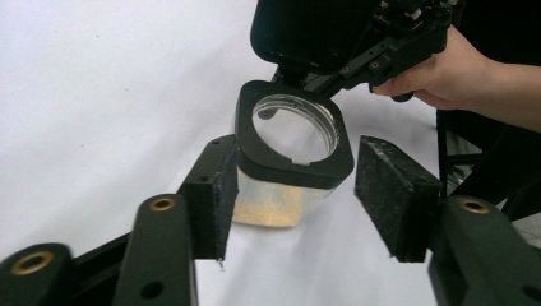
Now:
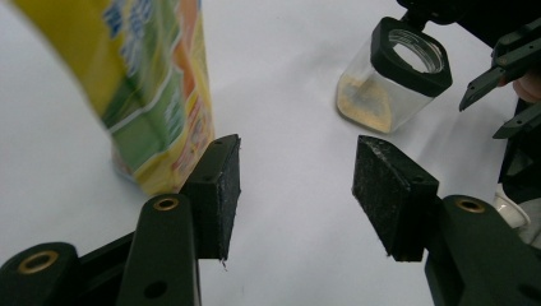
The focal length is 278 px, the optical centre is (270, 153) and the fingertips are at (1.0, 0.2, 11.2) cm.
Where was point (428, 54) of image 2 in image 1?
[318, 118]
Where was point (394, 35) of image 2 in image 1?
[268, 101]
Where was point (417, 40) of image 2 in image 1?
[301, 102]
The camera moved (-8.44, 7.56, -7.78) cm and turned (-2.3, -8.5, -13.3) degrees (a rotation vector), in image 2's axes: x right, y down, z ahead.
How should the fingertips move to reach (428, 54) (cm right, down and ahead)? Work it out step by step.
In image 1: (318, 118)
Lens distortion: small
Corrected for the turn = (318, 118) rotated by (2.3, 8.5, 13.3) degrees = (370, 123)
Parallax in y = 123 - 54 = 69 px
Pixels from centre = 123 - 153 = -30 px
Depth = (focal length × move down - pixels from centre × move ahead) / parallax = (278 × 7.56 - (-30) × (-7.78)) / 69 = (2101.68 - 233.4) / 69 = 1868.28 / 69 = 27.1 cm
Right of the camera ≈ 15.5 cm
Down from the camera ≈ -9.8 cm
Offset = (right, down, depth) - fingertips = (15.5, -9.8, 27.1) - (1.0, 0.2, 11.2) = (14.5, -10.0, 15.9) cm
Is that point where the fingertips would close? no
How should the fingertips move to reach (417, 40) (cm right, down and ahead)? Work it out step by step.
In image 1: (301, 102)
Lens distortion: small
Corrected for the turn = (301, 102) rotated by (2.3, 8.5, 13.3) degrees = (357, 102)
Parallax in y = 102 - 40 = 62 px
Pixels from centre = 102 - 153 = -51 px
Depth = (focal length × move down - pixels from centre × move ahead) / parallax = (278 × 7.56 - (-51) × (-7.78)) / 62 = (2101.68 - 396.78) / 62 = 1704.9 / 62 = 27.5 cm
Right of the camera ≈ 14.8 cm
Down from the camera ≈ -11.3 cm
Offset = (right, down, depth) - fingertips = (14.8, -11.3, 27.5) - (1.0, 0.2, 11.2) = (13.8, -11.5, 16.3) cm
Is that point where the fingertips would close? no
